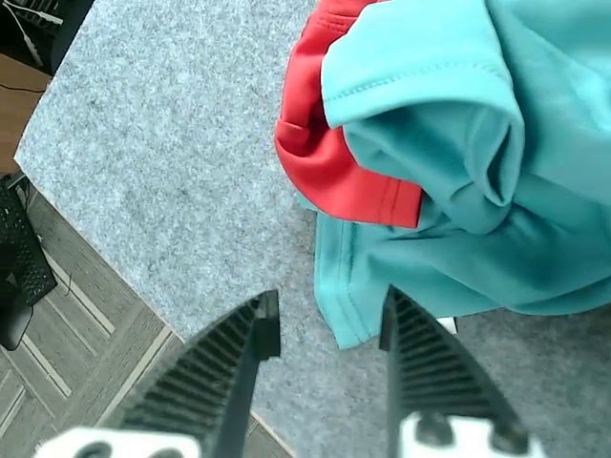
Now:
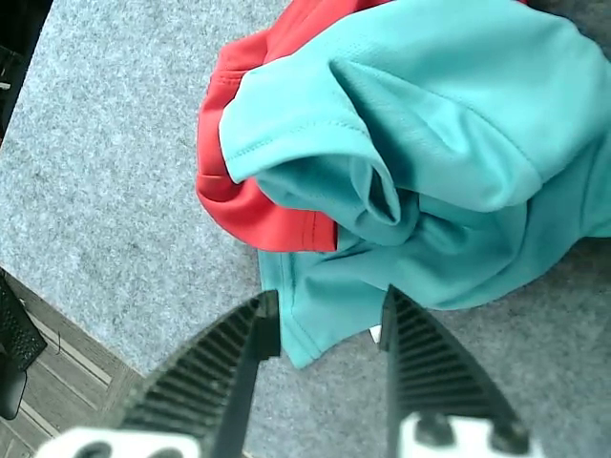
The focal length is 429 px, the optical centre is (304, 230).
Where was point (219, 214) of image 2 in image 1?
[292, 168]
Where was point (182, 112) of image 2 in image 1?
[259, 58]
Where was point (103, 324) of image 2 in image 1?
[138, 268]
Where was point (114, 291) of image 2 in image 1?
[154, 236]
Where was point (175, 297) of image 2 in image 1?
[218, 252]
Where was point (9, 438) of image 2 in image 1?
[6, 367]
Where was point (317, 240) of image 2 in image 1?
[396, 213]
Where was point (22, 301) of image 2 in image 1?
[39, 237]
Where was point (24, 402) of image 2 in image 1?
[26, 336]
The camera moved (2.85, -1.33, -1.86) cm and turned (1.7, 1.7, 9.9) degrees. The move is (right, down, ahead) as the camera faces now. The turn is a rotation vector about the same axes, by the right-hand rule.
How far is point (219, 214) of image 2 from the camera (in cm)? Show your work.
Same point in image 1: (292, 168)
Lens distortion: small
With the camera's turn undone = (292, 168) rotated by (-1.7, -1.7, -9.9) degrees = (270, 185)
Shift in x = 270 - 219 = 51 px
Pixels from centre = 270 - 304 = -34 px
Depth = (focal length × move right - pixels from centre × move ahead) / shift = (429 × 2.85 - (-34) × (-1.86)) / 51 = (1222.65 - 63.24) / 51 = 1159.41 / 51 = 22.7 cm
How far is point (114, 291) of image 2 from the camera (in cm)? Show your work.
Same point in image 1: (154, 236)
Lens distortion: small
With the camera's turn undone = (154, 236) rotated by (-1.7, -1.7, -9.9) degrees = (144, 276)
Shift in x = 144 - 114 = 30 px
Pixels from centre = 144 - 304 = -160 px
Depth = (focal length × move right - pixels from centre × move ahead) / shift = (429 × 2.85 - (-160) × (-1.86)) / 30 = (1222.65 - 297.6) / 30 = 925.05 / 30 = 30.8 cm
